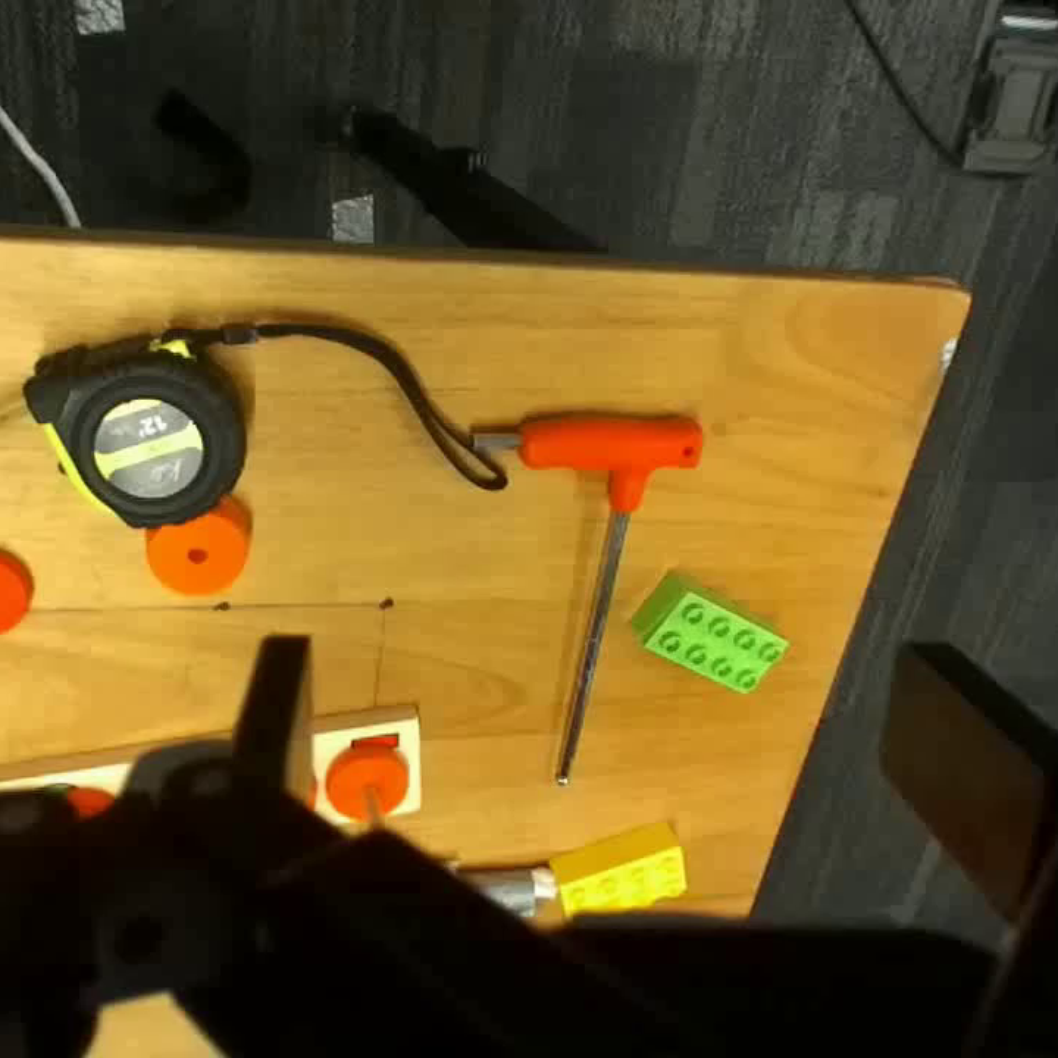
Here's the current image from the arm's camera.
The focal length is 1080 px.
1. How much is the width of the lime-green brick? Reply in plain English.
Width-wise, the lime-green brick comes in at 0.037 meters.
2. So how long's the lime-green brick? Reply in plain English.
Measured along its longest side, the lime-green brick is about 0.068 meters.
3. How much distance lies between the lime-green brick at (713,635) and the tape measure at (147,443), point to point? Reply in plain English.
The real-world distance between the lime-green brick and the tape measure is approximately 0.264 meters.
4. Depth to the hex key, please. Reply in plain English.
From the viewpoint of this photo, the hex key is 0.423 meters away.
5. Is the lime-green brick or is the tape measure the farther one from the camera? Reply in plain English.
Between the tape measure and the lime-green brick, the one that lies farther from the camera is the lime-green brick.
